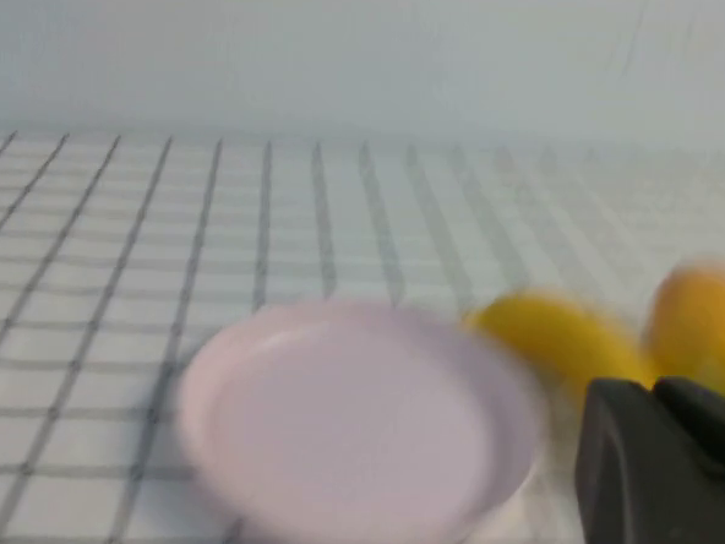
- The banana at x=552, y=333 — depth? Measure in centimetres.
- Depth: 44 centimetres.
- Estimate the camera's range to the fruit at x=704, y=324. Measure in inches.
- 16 inches from the camera.
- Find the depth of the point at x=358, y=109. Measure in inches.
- Maybe 29 inches.
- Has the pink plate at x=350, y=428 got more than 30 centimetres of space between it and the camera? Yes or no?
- yes
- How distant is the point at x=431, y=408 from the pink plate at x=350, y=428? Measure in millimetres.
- Approximately 50 millimetres.
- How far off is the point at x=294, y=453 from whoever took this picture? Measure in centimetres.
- 36 centimetres, roughly.
